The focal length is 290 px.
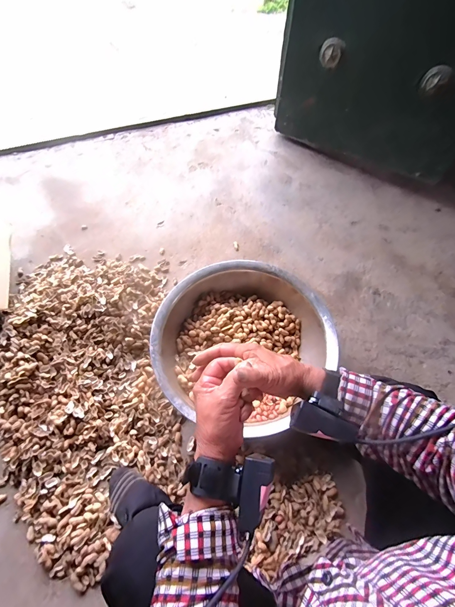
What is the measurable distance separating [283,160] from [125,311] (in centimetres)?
91.0

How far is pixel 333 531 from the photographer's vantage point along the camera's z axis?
65.3 cm

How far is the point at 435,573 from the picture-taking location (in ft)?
0.80

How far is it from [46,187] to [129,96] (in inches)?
38.45

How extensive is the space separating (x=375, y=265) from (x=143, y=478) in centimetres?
95.1

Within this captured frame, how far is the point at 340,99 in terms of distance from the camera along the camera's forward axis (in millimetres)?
1081

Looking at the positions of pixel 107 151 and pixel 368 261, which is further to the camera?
pixel 107 151

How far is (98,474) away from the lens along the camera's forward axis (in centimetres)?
71.1

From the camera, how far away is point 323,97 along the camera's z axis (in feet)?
3.63

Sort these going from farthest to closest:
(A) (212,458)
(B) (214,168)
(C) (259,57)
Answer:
(C) (259,57)
(B) (214,168)
(A) (212,458)

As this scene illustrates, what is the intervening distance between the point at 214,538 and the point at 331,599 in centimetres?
11.3

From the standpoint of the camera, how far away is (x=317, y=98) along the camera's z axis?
1.12 m

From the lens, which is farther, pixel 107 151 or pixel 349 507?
pixel 107 151

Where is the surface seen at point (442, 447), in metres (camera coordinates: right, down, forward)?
(0.226, 0.151, 0.307)

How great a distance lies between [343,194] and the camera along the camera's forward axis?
1.09m

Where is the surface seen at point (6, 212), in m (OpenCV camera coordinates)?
(-0.792, -0.325, 1.047)

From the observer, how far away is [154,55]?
1.99 meters

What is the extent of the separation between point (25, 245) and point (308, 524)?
115.3cm

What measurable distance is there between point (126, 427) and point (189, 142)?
3.771ft

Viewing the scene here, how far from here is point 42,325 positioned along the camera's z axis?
31.75 inches

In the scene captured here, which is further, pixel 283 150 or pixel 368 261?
pixel 283 150

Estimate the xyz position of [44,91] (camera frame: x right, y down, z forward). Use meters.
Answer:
(-0.960, -1.111, 1.531)

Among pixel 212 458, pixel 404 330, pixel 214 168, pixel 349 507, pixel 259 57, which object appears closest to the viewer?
pixel 212 458
